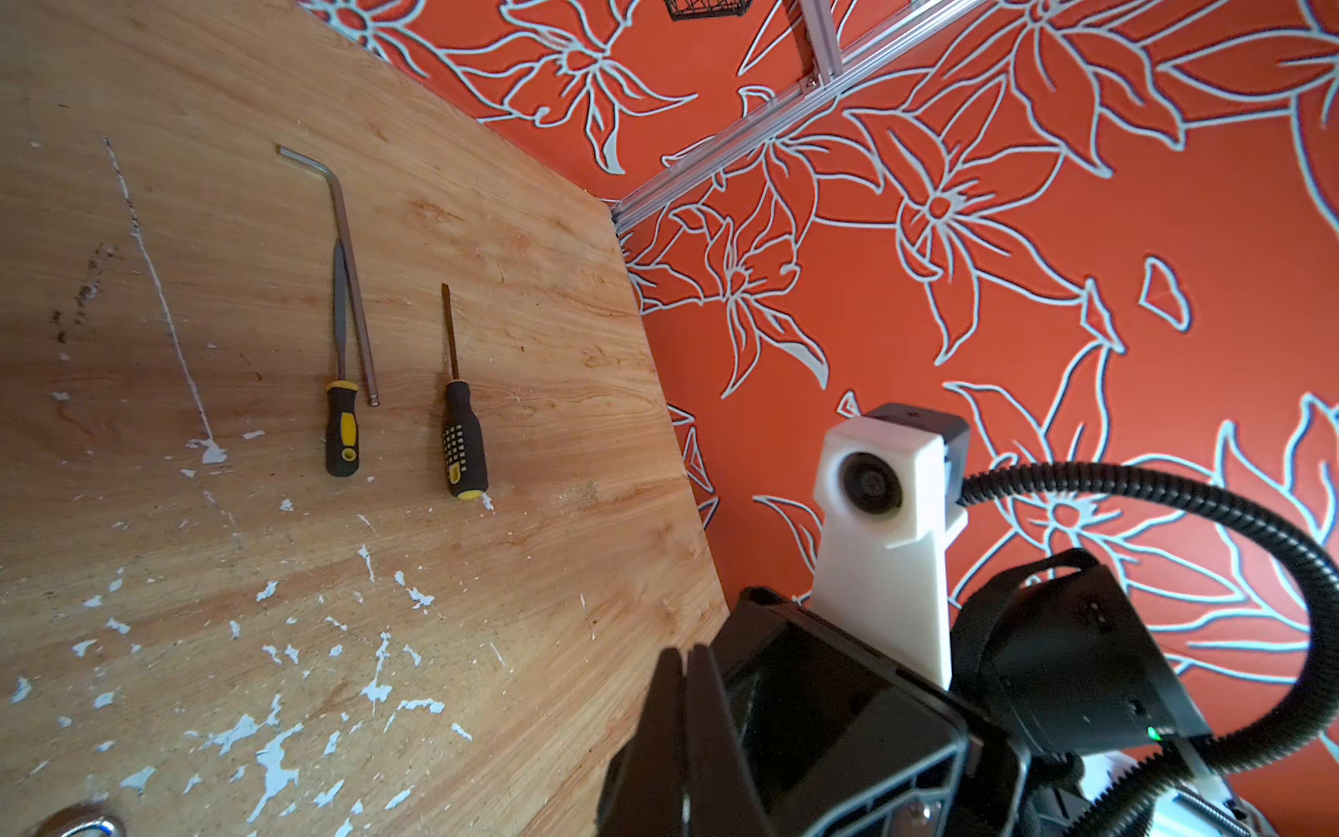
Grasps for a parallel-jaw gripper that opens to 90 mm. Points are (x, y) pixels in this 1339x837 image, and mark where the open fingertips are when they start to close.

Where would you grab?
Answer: [[308, 410], [365, 418]]

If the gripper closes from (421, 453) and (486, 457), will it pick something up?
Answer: Yes

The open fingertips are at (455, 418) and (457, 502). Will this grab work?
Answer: No

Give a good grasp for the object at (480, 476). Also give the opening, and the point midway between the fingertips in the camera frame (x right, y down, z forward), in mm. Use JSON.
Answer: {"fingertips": [[416, 459], [490, 458]], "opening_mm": 66, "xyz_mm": [-182, 43, 381]}

